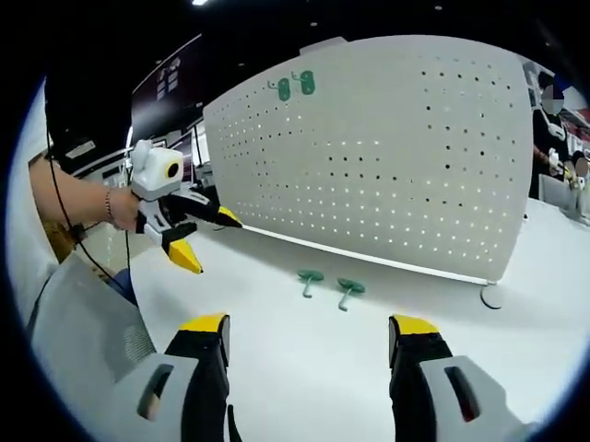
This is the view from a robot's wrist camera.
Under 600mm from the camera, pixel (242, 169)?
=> Yes.
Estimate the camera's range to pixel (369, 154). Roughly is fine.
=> It's roughly 262mm from the lens.
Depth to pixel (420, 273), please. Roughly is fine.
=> About 285mm.
